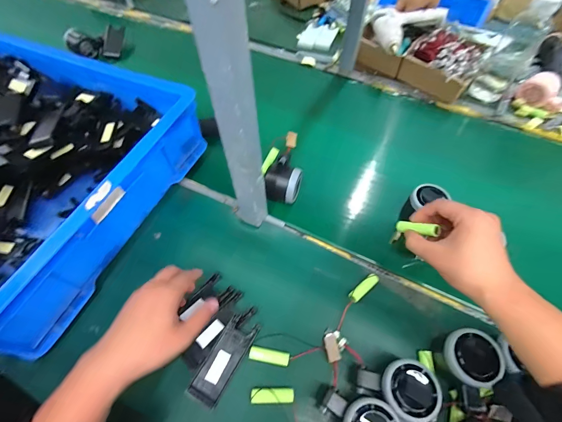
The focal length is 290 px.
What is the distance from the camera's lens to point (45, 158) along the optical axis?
470 mm

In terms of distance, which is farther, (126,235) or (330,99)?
(330,99)

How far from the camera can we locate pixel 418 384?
31.2cm

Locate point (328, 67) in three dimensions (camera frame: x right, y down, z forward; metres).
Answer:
(0.113, -0.344, 0.701)

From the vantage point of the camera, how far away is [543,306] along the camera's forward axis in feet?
0.78

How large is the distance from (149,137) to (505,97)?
731 mm

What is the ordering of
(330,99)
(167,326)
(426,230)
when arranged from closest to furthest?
1. (167,326)
2. (426,230)
3. (330,99)

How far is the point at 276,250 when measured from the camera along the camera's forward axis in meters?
0.47

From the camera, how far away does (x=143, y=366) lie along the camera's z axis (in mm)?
269

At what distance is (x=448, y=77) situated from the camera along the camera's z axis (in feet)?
1.95

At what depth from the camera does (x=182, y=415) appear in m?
0.34

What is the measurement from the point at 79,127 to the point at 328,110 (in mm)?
506

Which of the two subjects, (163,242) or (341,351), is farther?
(163,242)

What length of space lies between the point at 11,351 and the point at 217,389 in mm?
244

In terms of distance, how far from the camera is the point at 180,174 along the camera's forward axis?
0.51 meters

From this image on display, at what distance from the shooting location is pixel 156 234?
1.525 feet

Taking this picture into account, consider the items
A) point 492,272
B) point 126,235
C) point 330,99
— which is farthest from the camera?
point 330,99

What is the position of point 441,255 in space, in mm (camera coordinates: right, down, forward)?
(159, 44, 291)

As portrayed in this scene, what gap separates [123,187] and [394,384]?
399 mm

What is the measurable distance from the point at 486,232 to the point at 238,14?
0.28m

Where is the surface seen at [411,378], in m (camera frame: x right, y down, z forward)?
(0.140, 0.180, 0.314)

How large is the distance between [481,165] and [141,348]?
114.4cm

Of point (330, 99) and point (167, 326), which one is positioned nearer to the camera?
point (167, 326)
